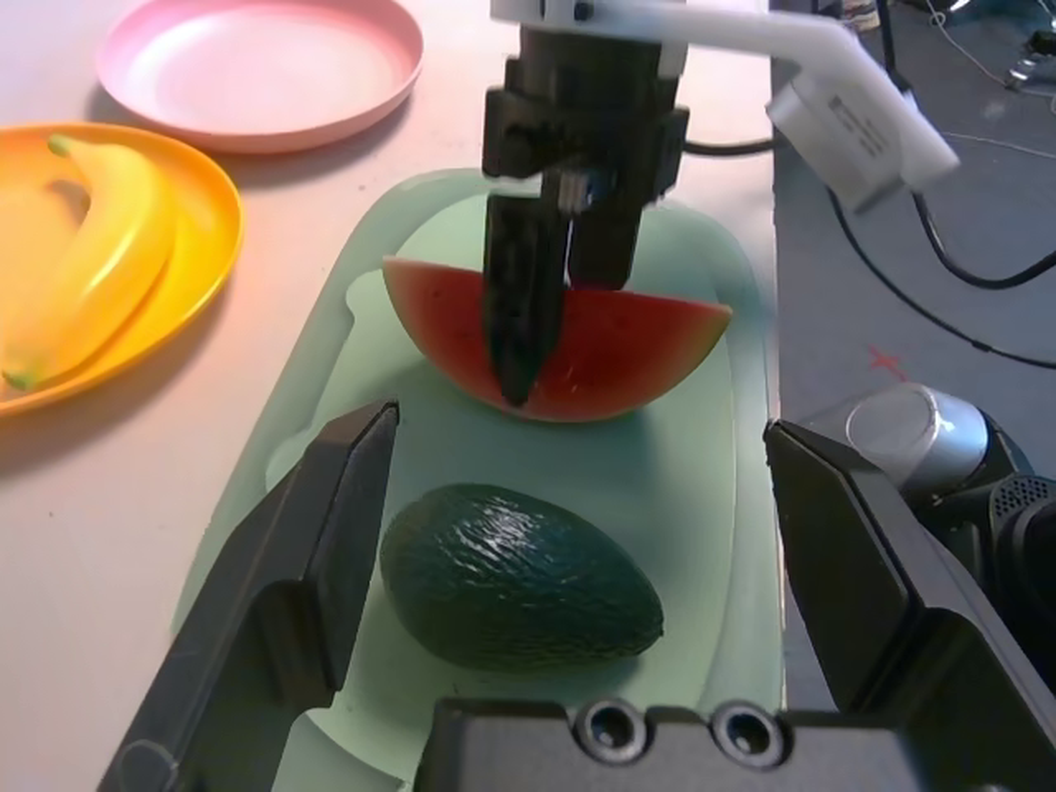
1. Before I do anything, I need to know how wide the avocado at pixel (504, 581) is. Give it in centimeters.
4.7 centimeters, roughly.
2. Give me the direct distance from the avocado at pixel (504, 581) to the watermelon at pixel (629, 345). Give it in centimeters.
I get 8.7 centimeters.
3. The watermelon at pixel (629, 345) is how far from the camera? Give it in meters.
Around 0.209 meters.
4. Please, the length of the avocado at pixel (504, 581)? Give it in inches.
It's about 2.8 inches long.
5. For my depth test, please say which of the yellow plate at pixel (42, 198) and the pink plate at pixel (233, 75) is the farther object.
It would be the pink plate.
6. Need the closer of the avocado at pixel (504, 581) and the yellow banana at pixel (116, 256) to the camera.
The avocado is nearer.
